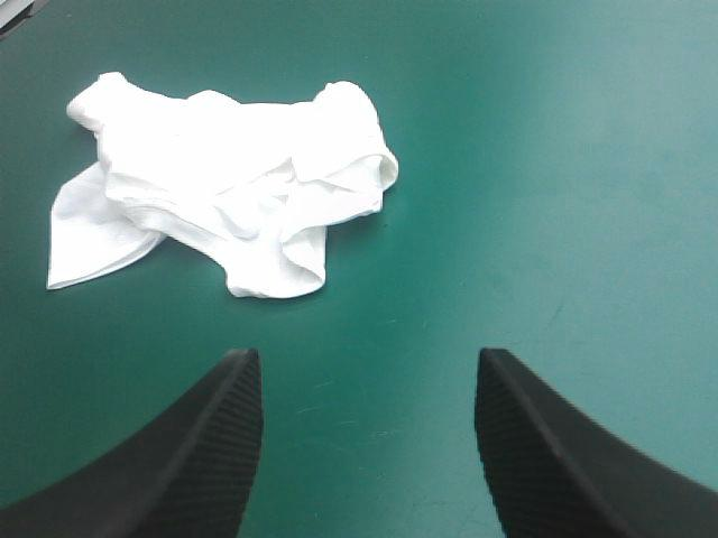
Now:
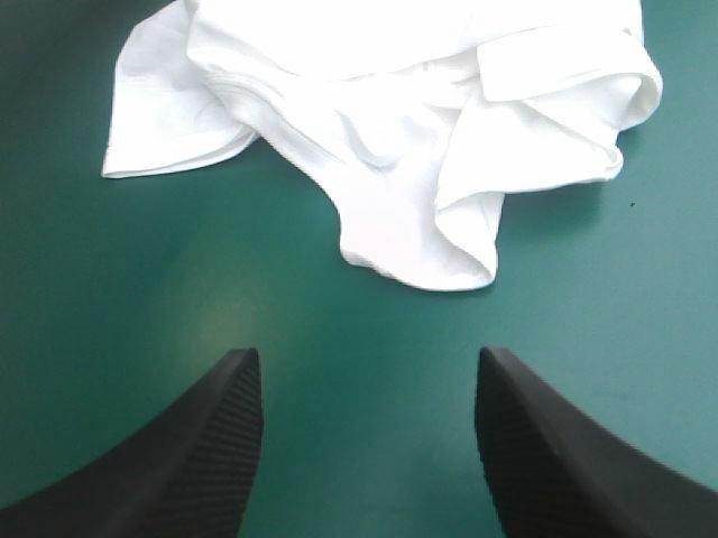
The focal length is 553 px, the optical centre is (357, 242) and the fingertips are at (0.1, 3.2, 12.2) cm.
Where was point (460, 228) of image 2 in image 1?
[300, 254]
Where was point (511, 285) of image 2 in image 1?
[336, 284]
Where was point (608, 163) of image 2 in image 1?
[373, 200]
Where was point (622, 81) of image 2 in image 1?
[370, 159]
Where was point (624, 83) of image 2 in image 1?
[372, 159]
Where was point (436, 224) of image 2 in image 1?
[285, 254]
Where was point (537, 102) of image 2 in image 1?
[330, 178]
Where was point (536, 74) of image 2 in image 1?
[324, 163]
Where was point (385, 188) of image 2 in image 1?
[253, 249]
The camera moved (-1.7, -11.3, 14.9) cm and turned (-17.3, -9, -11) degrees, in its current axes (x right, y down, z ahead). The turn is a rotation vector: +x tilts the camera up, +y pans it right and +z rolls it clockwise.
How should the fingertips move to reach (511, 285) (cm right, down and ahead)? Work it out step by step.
In image 1: (336, 284)
Lens distortion: small
With the camera's turn undone = (336, 284) rotated by (17.3, 9, 11) degrees = (432, 119)
Parallax in y = 119 - 285 = -166 px
Pixels from centre = 119 - 242 = -123 px
Depth = (focal length * move down - pixels from centre * move ahead) / parallax = (553 * (-11.3) - (-123) * 14.9) / (-166) = (-6248.9 - (-1832.7)) / (-166) = -4416.2 / (-166) = 26.6 cm
Right of the camera = (x - centre x) * depth / focal length = (511 - 357) * 26.6 / 553 = 7.4 cm
Down from the camera = (y - centre y) * depth / focal length = (285 - 242) * 26.6 / 553 = 2.1 cm
Offset = (right, down, depth) - fingertips = (7.4, 2.1, 26.6) - (0.1, 3.2, 12.2) = (7.3, -1.1, 14.4) cm
If I closed now, would that point be between the fingertips? no
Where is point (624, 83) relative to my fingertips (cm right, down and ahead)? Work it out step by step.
In image 1: (372, 159)
Lens distortion: small
With the camera's turn undone = (372, 159) rotated by (17.3, 9, 11) degrees = (501, -15)
Parallax in x = 501 - 624 = -123 px
Pixels from centre = 501 - 357 = 144 px
Depth = (focal length * move right - pixels from centre * move ahead) / parallax = (553 * (-1.7) - 144 * 14.9) / (-123) = (-940.1 - 2145.6) / (-123) = -3085.7 / (-123) = 25.1 cm
Right of the camera = (x - centre x) * depth / focal length = (624 - 357) * 25.1 / 553 = 12.1 cm
Down from the camera = (y - centre y) * depth / focal length = (83 - 242) * 25.1 / 553 = -7.2 cm
Offset = (right, down, depth) - fingertips = (12.1, -7.2, 25.1) - (0.1, 3.2, 12.2) = (12.0, -10.4, 12.9) cm
If I closed now, would that point be between the fingertips? no
